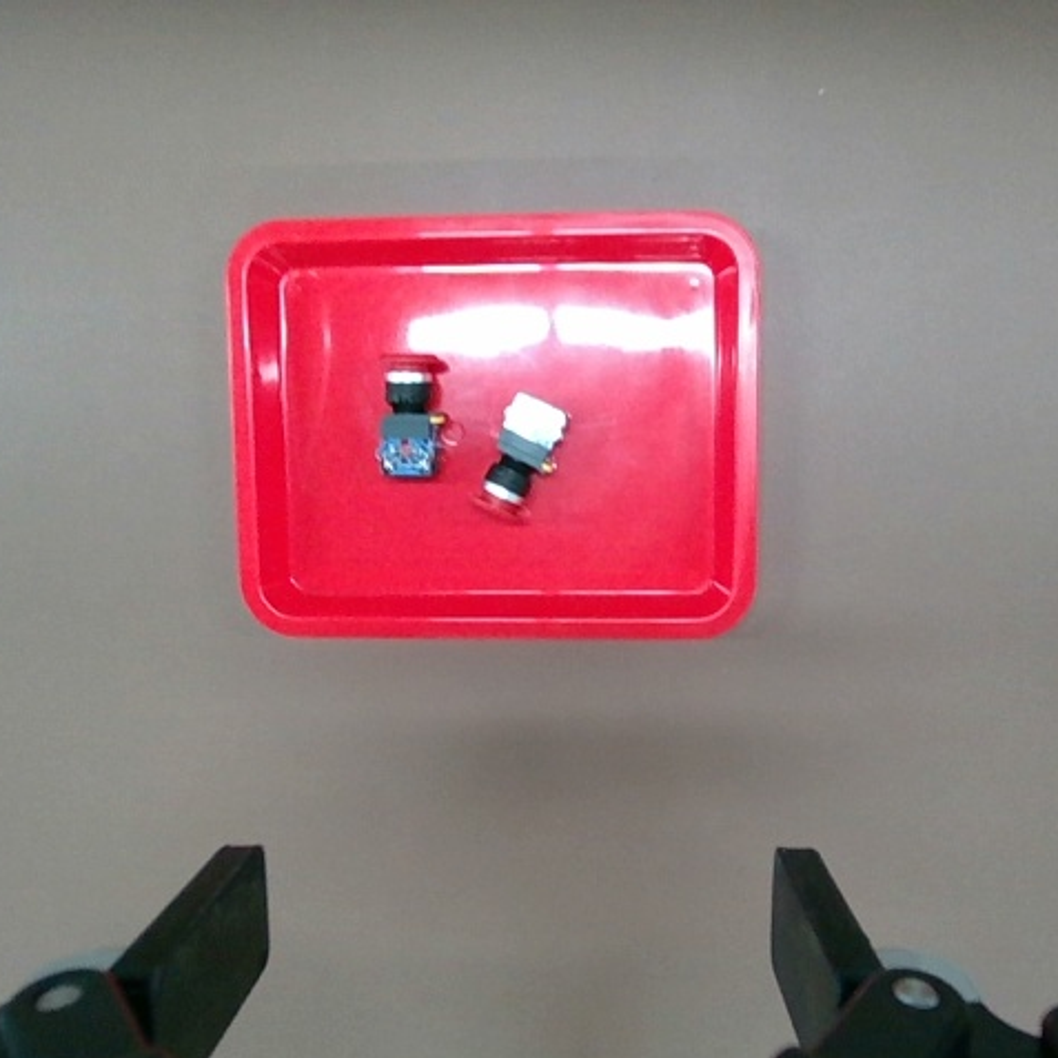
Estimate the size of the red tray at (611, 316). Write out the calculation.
Actual size ≈ 33.1 cm
Edge pixels: (234, 425), (755, 425)
Size in the image = 755 − 234 = 521 px
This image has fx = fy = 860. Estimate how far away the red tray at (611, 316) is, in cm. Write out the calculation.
Depth = focal length × actual size ÷ size in the image = 860 × 33.1 ÷ 521 = 54.6 cm
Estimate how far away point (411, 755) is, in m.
0.60
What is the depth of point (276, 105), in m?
0.55
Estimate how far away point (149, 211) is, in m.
0.56
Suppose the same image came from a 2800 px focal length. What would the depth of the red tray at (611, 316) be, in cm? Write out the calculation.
Depth = focal length × actual size ÷ size in the image = 2800 × 33.1 ÷ 521 = 177.9 cm
